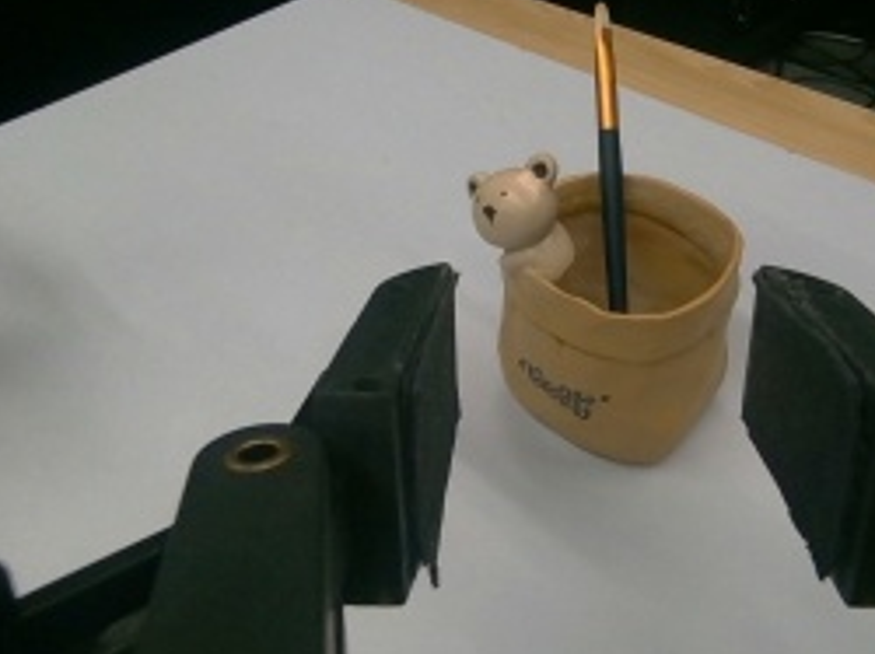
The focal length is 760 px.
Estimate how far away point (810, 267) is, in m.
0.348
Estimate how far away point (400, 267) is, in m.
0.363
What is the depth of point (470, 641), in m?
0.237
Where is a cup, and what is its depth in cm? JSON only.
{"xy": [610, 372], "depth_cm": 23.9}
